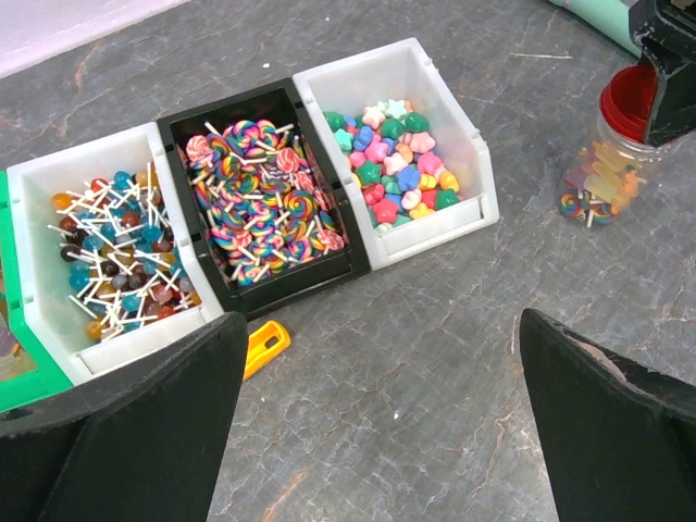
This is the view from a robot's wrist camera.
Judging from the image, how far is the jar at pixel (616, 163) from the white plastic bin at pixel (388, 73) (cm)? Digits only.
21.7

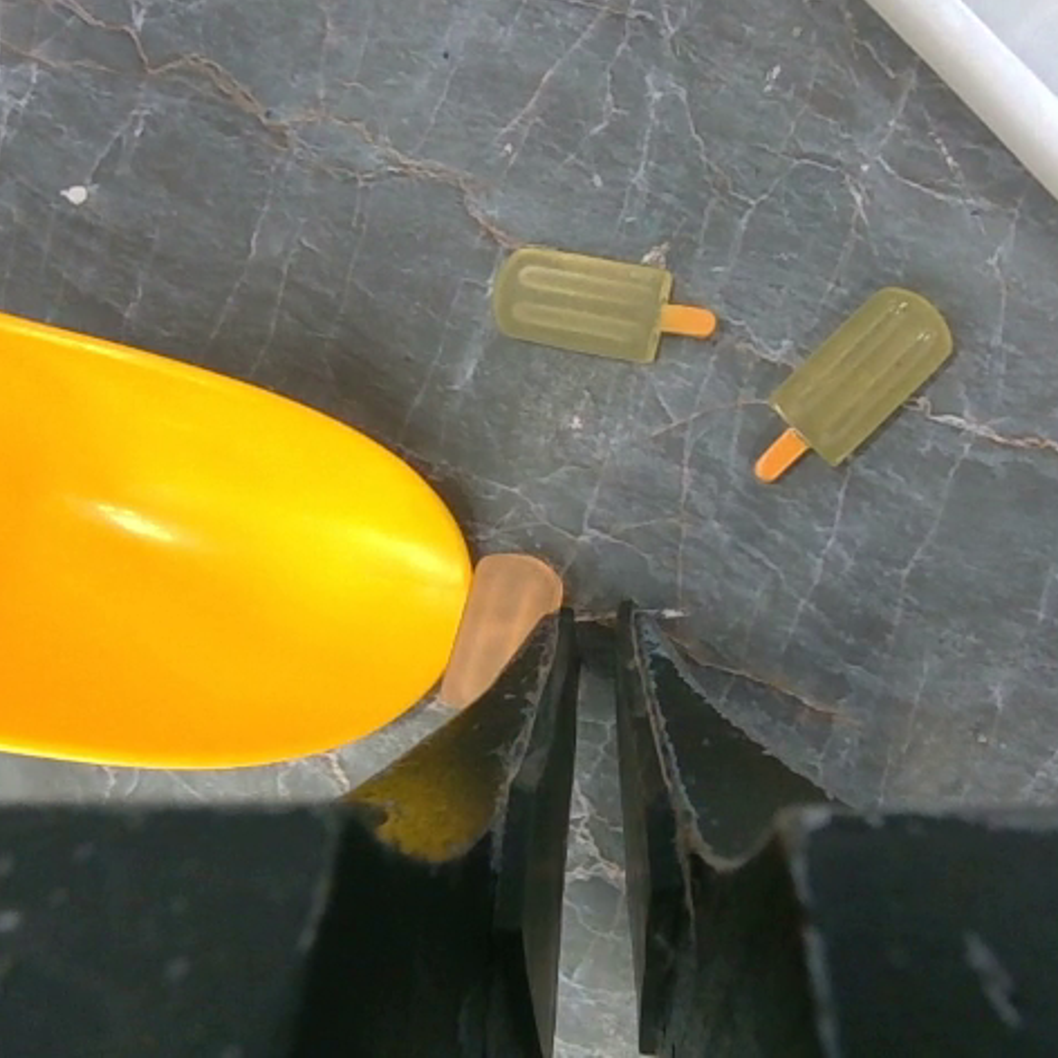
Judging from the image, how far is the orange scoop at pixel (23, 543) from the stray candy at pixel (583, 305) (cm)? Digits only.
9.2

